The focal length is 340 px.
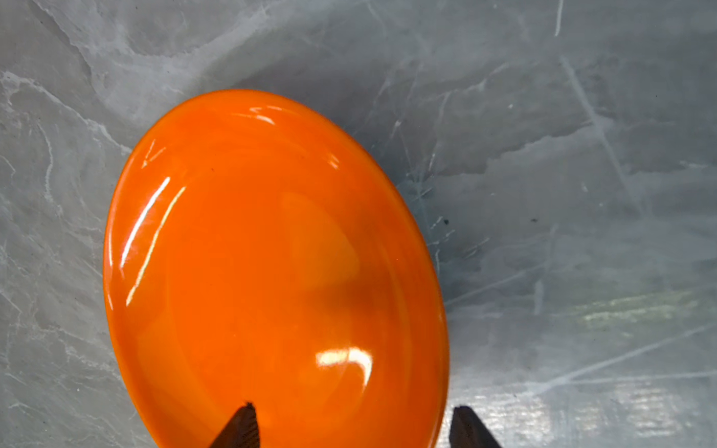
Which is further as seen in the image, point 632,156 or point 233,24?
point 233,24

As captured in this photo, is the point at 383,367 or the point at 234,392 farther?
the point at 234,392

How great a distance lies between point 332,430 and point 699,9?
16.9 centimetres

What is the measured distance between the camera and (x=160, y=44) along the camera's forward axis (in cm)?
16.1

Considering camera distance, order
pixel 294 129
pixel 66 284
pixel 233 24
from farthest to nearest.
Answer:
pixel 66 284
pixel 233 24
pixel 294 129

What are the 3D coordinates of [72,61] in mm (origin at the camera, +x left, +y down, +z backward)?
(151, -80, -183)

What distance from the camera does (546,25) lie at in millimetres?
107

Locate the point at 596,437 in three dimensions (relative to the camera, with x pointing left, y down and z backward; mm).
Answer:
(-80, 67, -114)

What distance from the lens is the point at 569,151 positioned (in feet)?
0.355

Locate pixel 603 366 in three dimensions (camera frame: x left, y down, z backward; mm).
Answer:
(-80, 44, -111)

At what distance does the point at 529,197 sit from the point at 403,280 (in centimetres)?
4.9

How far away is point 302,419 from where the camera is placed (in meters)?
0.137

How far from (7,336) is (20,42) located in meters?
0.181

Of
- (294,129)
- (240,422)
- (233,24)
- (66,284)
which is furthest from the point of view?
(66,284)

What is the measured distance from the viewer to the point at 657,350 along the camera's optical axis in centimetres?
10.6

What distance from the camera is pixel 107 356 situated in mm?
201

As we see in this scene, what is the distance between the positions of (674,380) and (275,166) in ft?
0.479

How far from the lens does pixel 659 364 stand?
10.6 cm

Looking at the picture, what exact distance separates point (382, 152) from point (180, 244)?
0.313 feet

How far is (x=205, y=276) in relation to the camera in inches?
5.91

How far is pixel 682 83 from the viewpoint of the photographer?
97 mm

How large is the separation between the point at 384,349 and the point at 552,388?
0.195 feet

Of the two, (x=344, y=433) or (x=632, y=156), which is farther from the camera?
(x=344, y=433)
